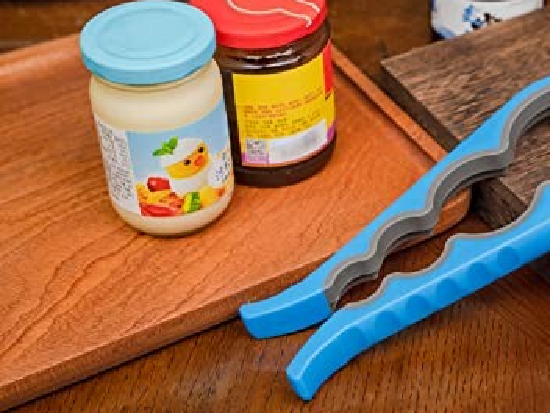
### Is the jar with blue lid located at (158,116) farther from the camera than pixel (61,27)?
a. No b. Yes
a.

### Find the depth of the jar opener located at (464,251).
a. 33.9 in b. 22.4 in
a.

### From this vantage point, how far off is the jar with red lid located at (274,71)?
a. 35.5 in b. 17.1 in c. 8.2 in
a.

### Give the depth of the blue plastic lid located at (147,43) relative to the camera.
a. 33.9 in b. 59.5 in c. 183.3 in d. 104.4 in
a.

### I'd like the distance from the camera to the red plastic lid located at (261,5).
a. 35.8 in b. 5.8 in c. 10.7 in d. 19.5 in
a.

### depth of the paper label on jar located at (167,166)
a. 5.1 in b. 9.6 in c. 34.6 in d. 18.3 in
c.

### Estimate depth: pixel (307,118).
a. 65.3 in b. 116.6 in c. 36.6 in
c.

